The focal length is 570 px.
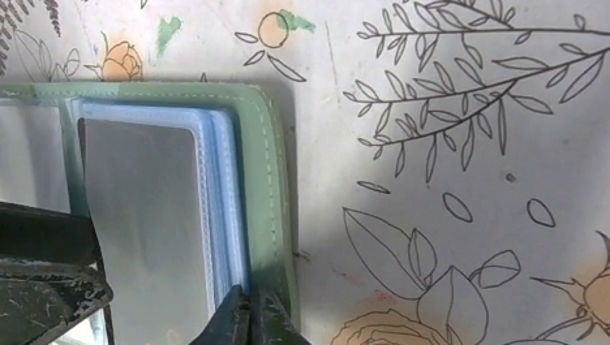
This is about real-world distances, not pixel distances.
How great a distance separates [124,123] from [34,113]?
0.166 feet

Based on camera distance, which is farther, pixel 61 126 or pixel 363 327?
pixel 61 126

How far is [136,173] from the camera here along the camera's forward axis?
0.16 m

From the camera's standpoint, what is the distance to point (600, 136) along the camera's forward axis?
99 millimetres

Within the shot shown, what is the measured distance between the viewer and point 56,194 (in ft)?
0.60

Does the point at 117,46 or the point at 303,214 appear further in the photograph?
the point at 117,46

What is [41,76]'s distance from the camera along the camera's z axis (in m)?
0.19

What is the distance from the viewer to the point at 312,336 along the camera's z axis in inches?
5.66

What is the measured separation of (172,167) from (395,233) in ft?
0.20

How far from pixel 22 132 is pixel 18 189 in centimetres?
2.3

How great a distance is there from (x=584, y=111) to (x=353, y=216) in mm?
51

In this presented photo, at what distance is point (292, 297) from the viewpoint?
140mm

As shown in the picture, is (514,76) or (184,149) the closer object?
(514,76)

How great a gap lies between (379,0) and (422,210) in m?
0.04

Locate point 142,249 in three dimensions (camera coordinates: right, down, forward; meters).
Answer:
(-0.048, 0.023, 0.162)

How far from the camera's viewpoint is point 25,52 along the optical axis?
0.635 ft

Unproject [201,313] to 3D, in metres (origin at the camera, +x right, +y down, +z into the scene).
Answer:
(-0.029, 0.039, 0.152)

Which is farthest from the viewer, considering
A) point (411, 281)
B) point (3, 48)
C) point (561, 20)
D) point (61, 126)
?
point (3, 48)

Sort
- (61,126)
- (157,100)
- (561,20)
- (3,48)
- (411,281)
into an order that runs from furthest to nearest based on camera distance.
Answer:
(3,48) → (61,126) → (157,100) → (411,281) → (561,20)

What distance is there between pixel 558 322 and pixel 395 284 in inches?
1.32

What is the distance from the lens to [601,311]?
0.340ft

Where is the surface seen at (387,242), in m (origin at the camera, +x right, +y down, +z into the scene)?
(0.018, 0.016, 0.126)

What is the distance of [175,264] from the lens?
154 mm
